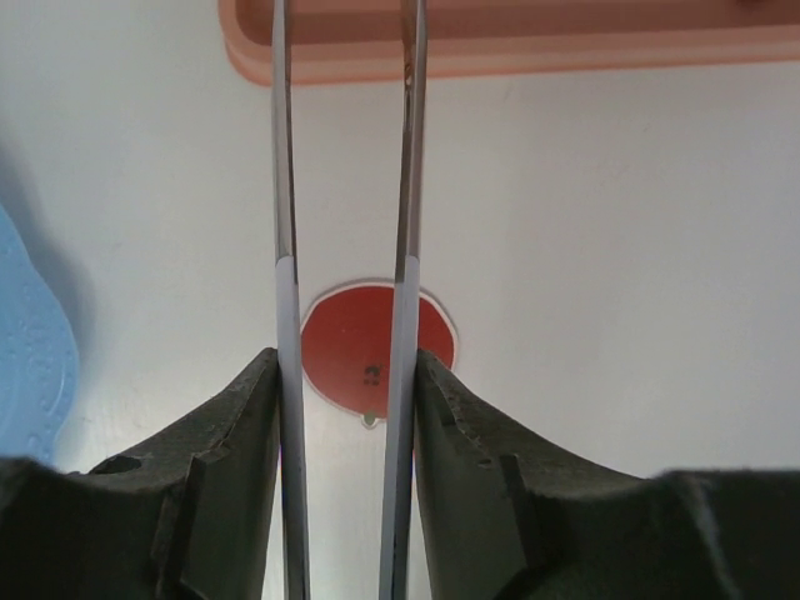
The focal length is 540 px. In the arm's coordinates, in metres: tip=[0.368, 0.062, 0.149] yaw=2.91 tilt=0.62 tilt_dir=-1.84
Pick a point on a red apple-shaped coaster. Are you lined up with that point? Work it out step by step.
Red apple-shaped coaster: at (351, 313)
Spot straight below the gripper: (342, 260)
Gap right in the picture ≈ 0.006 m
Gap up in the picture ≈ -0.028 m
Picture right, in the arm's axes = (cos(yaw), sin(yaw)) = (cos(2.91), sin(2.91)) = (-0.973, 0.230)
Picture up, in the arm's axes = (-sin(yaw), cos(yaw)) = (-0.230, -0.973)
Move = gap right × picture right + gap up × picture up = 0.006 × (-0.973, 0.230) + (-0.028) × (-0.230, -0.973) = (0.001, 0.029) m
Target = tip + move = (0.368, 0.062) + (0.001, 0.029) = (0.369, 0.091) m
Distance to move = √(0.001² + 0.029²) = 0.029 m
Lined up (within 0.02 m)? 0.029 ≥ 0.02, so no
